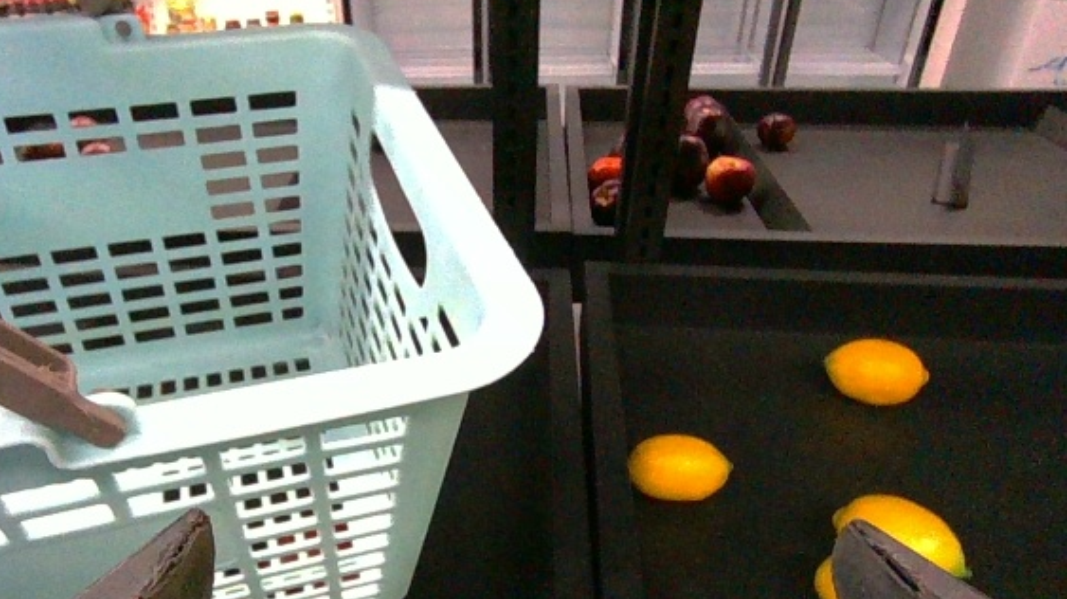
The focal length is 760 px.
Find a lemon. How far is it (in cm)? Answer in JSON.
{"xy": [874, 372], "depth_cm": 74.2}
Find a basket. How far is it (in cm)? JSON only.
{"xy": [160, 203], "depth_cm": 42.1}
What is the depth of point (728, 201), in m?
1.169
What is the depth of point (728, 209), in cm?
115.8
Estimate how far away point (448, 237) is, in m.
0.269
